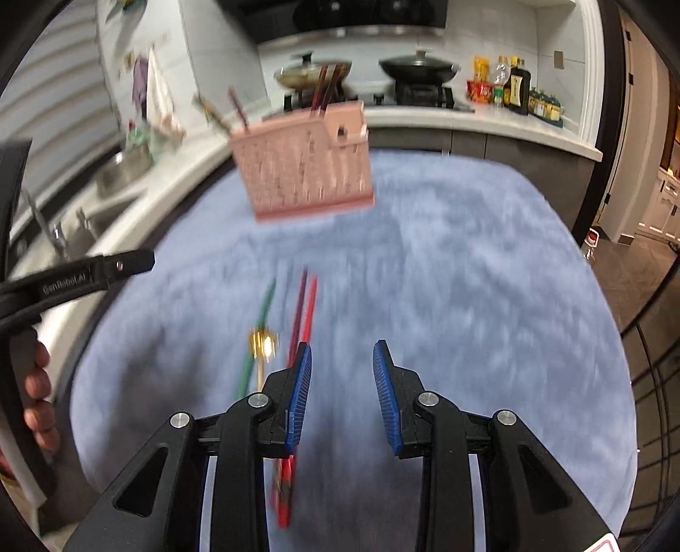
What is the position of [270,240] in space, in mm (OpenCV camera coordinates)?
(-97, -62, 346)

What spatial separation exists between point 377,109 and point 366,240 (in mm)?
646

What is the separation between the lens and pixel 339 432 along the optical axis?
0.574 ft

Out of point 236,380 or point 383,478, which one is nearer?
point 383,478

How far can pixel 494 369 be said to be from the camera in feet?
0.600

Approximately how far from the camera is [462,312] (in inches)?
8.86

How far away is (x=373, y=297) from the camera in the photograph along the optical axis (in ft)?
0.834

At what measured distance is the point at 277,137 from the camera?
290 mm

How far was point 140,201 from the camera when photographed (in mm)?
473

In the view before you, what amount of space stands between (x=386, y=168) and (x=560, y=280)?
35.6cm

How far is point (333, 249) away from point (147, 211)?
418 millimetres

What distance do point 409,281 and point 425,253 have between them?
4.6 cm

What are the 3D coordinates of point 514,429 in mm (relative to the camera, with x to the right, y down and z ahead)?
(52, 43, 57)

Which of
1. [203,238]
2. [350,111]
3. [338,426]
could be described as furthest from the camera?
[203,238]

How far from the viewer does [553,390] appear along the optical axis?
0.155 m

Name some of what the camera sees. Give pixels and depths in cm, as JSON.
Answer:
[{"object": "green chopstick", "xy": [260, 325], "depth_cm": 25.1}]

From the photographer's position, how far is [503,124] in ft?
1.939

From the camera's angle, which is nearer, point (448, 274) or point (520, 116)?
point (448, 274)
